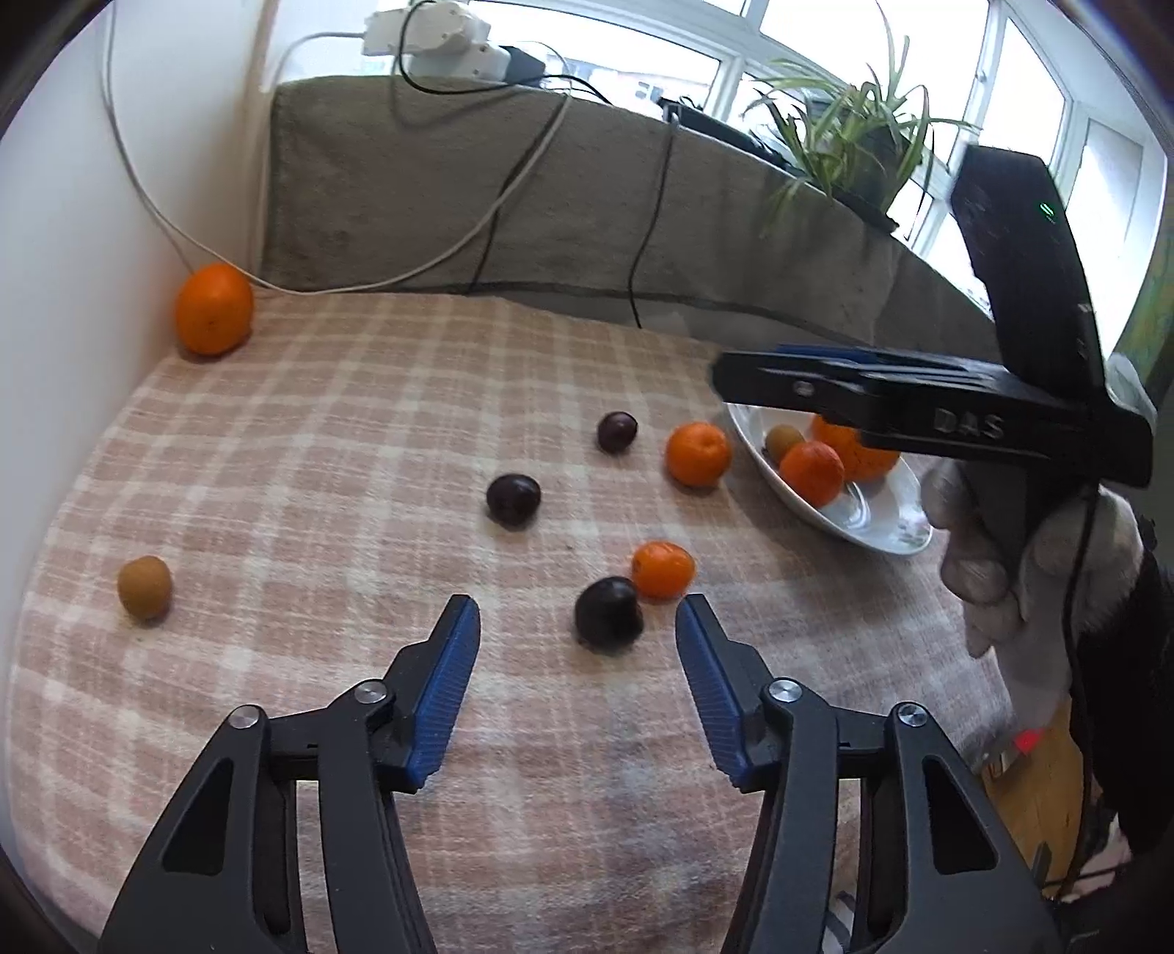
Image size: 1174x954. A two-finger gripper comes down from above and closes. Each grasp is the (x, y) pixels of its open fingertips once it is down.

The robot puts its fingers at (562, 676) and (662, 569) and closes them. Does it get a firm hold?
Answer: No

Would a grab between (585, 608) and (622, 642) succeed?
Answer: No

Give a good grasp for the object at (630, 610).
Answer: [[551, 591], [658, 655]]

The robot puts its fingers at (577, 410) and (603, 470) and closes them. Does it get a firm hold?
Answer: No

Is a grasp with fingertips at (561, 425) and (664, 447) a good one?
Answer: No

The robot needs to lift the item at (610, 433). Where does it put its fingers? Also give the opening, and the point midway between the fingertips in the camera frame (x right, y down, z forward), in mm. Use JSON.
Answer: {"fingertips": [[596, 415], [634, 462]], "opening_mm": 43, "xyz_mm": [21, -29, 258]}

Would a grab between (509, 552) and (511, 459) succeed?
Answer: Yes

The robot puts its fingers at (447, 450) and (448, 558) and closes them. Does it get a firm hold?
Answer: No

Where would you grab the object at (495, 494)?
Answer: [[462, 479], [566, 525]]

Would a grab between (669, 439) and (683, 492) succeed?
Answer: Yes

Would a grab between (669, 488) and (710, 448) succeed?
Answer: No

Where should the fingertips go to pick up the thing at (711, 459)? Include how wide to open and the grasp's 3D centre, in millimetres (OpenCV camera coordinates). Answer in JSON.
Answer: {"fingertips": [[660, 425], [707, 516]], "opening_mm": 74, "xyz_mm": [58, -12, 249]}

